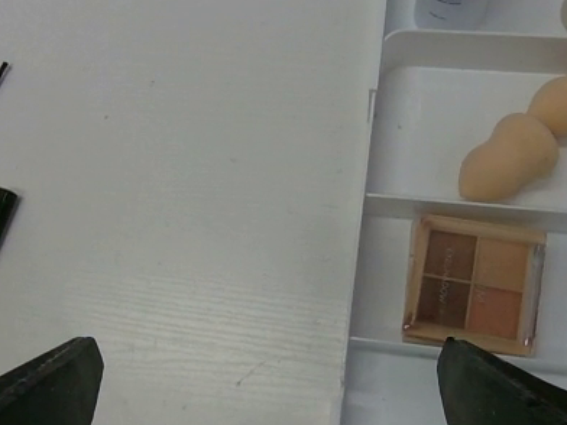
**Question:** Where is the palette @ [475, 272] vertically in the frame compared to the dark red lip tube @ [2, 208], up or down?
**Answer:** down

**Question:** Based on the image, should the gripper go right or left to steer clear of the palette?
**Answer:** left

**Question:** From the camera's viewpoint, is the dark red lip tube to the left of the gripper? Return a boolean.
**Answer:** True

